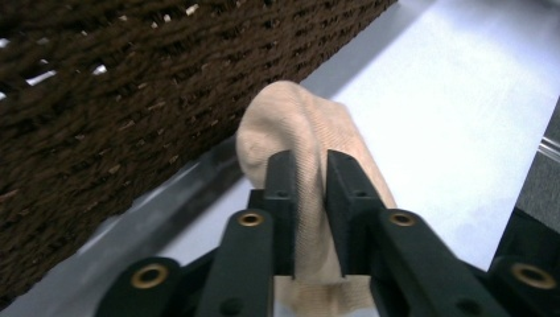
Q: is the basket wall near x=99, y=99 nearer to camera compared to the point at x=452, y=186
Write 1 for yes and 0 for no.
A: 1
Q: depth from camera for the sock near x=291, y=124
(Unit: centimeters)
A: ~10.1 cm
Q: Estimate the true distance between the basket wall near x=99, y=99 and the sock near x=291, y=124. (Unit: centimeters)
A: ~6.3 cm
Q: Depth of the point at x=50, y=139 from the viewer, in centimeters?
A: ~8.6 cm
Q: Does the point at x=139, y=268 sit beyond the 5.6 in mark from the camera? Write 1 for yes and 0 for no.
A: 0
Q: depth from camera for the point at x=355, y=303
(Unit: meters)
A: ~0.098 m
